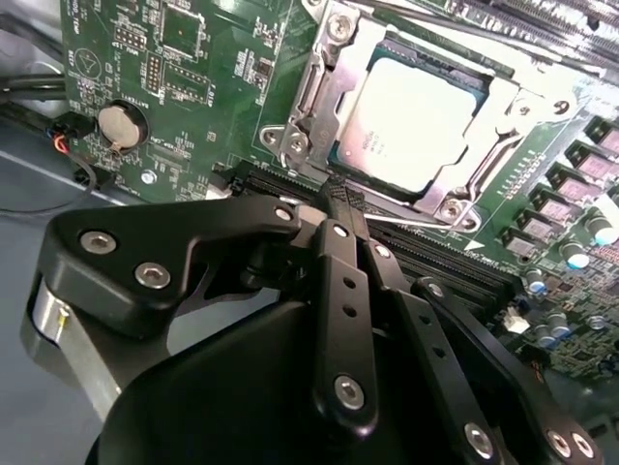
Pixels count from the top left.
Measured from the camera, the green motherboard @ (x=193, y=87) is 159 mm away.
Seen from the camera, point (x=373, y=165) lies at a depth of 153 mm.
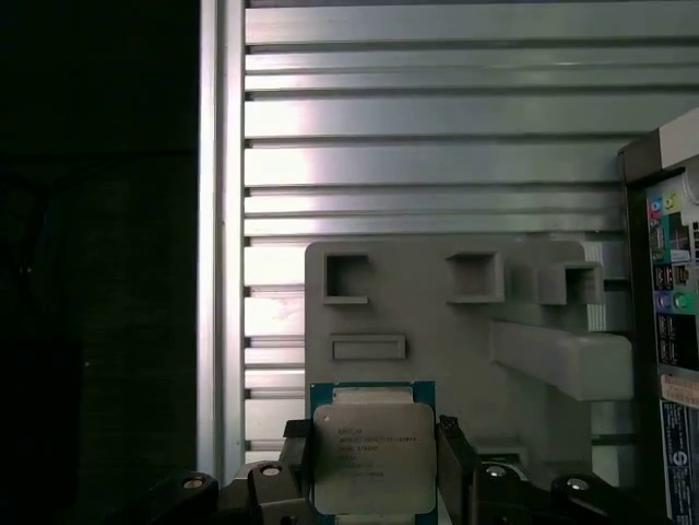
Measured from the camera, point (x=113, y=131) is 1205 mm away.
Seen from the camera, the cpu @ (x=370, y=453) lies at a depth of 149 mm.
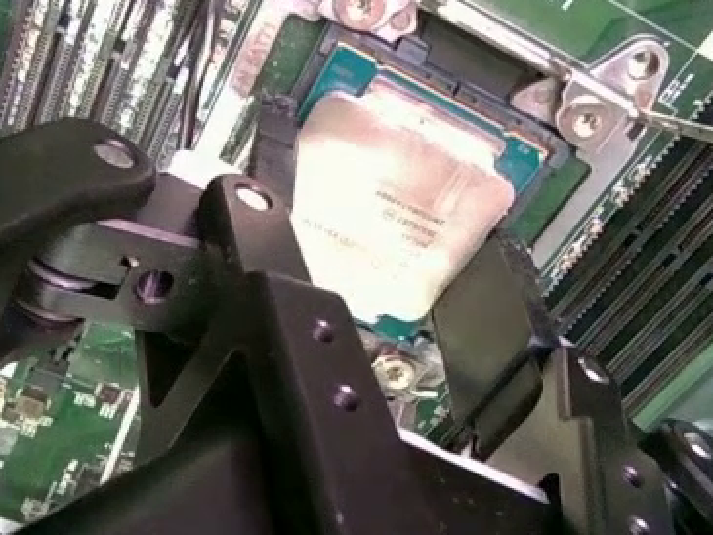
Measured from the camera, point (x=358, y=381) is 80 mm away.
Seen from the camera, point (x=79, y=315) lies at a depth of 103 mm.
